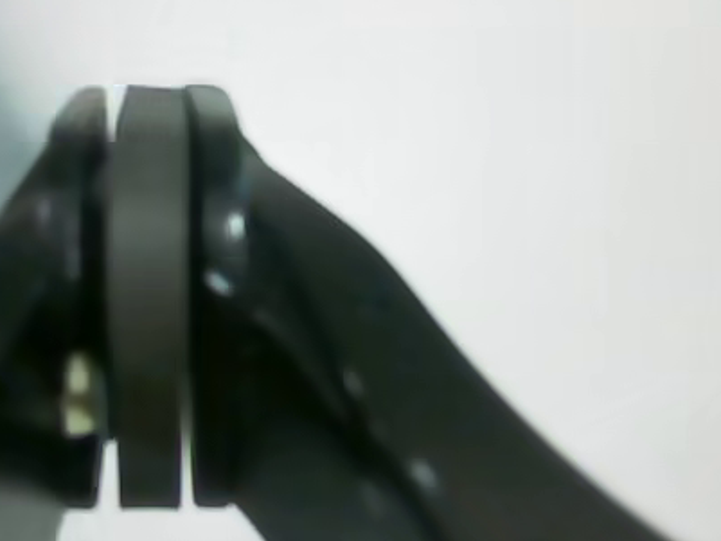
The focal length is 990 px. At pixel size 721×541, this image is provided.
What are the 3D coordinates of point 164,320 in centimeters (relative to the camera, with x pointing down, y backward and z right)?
(0.5, -9.2, -1.9)

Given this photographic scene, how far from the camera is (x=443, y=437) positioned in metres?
0.070

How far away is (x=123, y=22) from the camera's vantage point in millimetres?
217

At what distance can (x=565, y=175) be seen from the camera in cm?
25.1

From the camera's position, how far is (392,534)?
0.222 ft

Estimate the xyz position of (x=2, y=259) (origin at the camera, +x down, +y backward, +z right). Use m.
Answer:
(-0.001, -0.086, -0.033)

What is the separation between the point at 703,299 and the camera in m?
0.261

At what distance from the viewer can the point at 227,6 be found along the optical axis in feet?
0.738

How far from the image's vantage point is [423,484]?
0.065m

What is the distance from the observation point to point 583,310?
0.250 metres

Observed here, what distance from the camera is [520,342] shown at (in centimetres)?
24.4

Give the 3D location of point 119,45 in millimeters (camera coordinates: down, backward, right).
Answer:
(-51, -216, -55)
